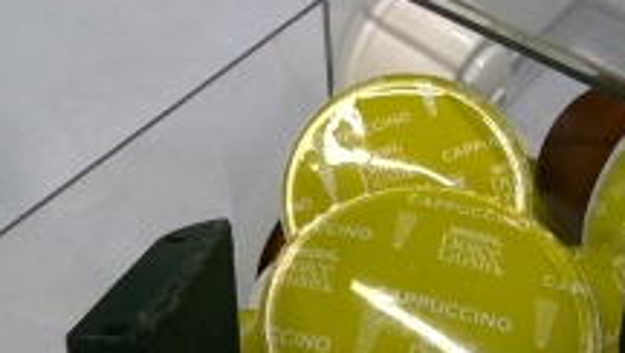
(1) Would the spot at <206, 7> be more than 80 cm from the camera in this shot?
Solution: no
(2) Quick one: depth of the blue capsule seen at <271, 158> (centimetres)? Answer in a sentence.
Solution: There isn't a blue capsule in this view.
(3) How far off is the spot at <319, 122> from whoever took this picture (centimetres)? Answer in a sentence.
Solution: The depth at the spot at <319, 122> is 13.8 cm.
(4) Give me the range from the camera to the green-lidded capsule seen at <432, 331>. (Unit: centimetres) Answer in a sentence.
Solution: The depth of the green-lidded capsule seen at <432, 331> is 9.3 cm.
